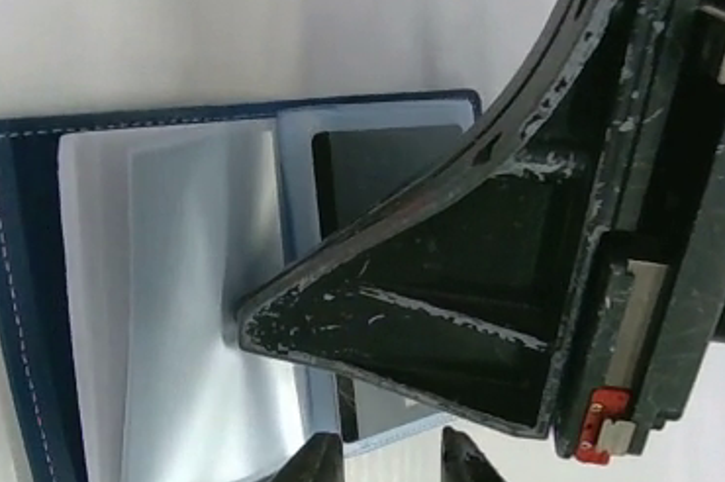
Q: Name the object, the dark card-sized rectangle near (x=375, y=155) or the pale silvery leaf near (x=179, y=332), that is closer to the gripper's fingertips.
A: pale silvery leaf
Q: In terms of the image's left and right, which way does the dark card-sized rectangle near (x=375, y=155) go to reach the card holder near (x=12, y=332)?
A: left
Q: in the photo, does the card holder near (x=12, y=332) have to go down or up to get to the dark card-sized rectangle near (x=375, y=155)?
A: up
